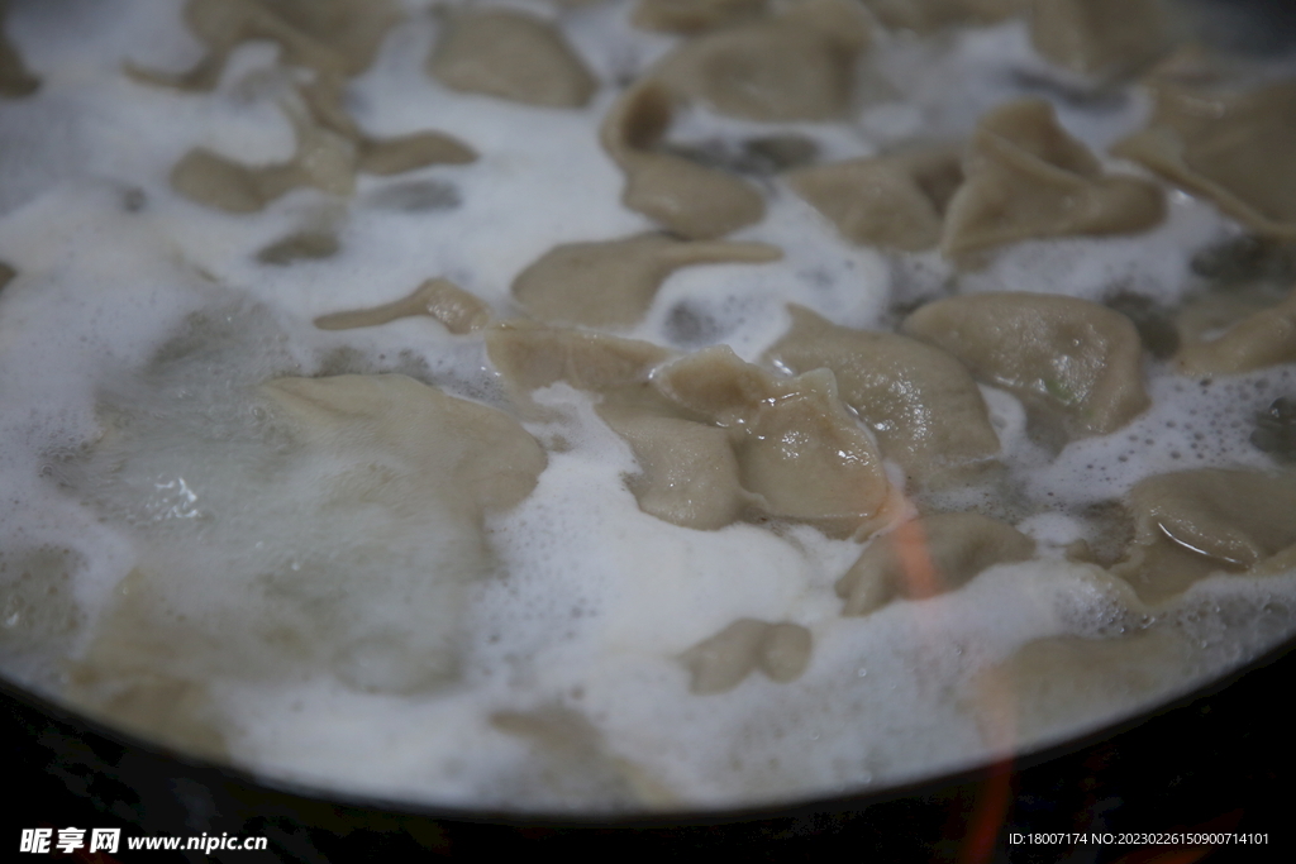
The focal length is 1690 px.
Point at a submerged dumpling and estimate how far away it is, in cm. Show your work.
Pixel: (417, 439)
Endpoints: (263, 387), (535, 481)
Size in the image = √((535 − 263)² + (481 − 387)²) = 288 px
Actual size ≈ 6.6 cm
Depth = focal length × actual size / size in the image = 1690 × 6.6 / 288 = 38.7 cm
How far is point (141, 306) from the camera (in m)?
0.424
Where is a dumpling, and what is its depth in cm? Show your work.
Pixel: (616, 276)
Endpoints: (517, 297), (775, 248)
Size in the image = √((775 − 517)² + (297 − 248)²) = 263 px
Actual size ≈ 6.7 cm
Depth = focal length × actual size / size in the image = 1690 × 6.7 / 263 = 43.1 cm
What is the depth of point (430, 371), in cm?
41.3
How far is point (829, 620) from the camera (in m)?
0.359
